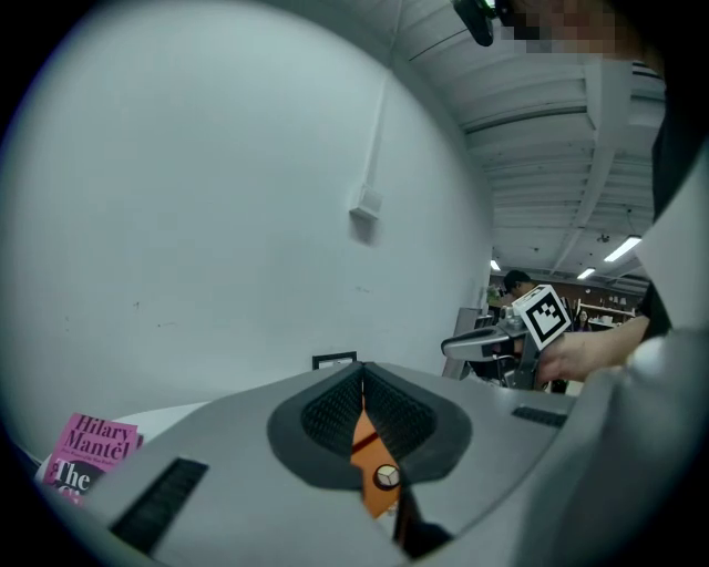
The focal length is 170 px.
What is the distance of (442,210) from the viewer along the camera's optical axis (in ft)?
2.668

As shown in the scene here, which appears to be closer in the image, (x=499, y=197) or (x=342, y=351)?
(x=342, y=351)

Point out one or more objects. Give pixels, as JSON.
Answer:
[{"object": "box", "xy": [367, 435]}, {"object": "compact", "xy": [383, 478]}]

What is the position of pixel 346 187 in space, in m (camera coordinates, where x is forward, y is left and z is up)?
(0.457, 0.030, 0.282)

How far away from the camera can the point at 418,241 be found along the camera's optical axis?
0.697m

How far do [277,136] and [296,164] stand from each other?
91mm

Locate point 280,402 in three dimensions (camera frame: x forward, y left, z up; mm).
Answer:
(59, 32, -51)

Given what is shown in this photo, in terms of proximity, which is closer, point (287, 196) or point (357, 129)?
point (287, 196)

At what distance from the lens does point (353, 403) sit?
0.297 ft

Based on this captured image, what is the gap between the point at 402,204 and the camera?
2.000 ft

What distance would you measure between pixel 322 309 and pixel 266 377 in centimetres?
24.3

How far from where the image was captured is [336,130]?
406 millimetres

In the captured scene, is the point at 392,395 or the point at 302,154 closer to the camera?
the point at 392,395

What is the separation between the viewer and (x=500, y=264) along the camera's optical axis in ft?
13.904

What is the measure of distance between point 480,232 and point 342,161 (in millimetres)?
1468

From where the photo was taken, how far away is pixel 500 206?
1.976m

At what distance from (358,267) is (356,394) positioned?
0.441 metres

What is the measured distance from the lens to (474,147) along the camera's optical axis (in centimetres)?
103.2
